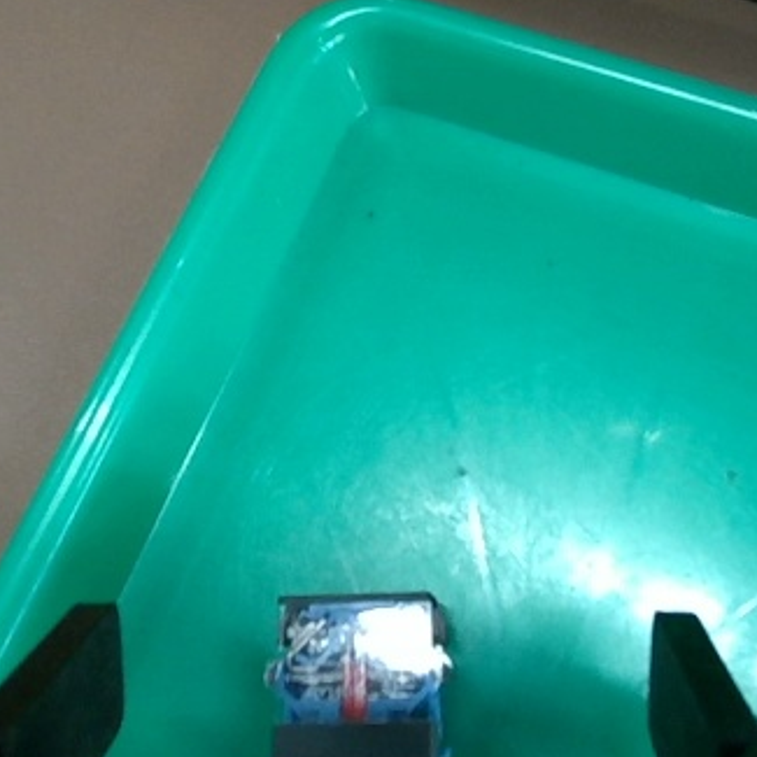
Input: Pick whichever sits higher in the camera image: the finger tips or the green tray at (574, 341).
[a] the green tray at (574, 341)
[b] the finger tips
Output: [a]
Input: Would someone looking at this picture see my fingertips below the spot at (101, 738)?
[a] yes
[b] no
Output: [b]
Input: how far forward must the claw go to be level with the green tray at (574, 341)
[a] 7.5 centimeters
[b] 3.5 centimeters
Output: [a]
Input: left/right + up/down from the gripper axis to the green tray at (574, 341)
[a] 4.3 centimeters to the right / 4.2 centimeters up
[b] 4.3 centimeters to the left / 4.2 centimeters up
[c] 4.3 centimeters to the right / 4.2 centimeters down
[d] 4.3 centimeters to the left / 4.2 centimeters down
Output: [a]
